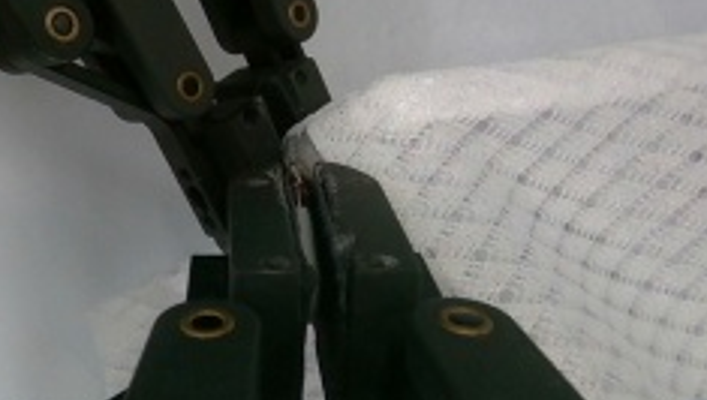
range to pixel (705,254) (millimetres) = 150
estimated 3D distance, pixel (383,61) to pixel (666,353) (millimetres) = 95
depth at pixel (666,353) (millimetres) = 143
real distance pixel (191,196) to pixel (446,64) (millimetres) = 82
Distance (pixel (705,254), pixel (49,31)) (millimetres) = 137
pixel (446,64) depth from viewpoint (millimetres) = 176
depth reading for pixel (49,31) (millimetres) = 88
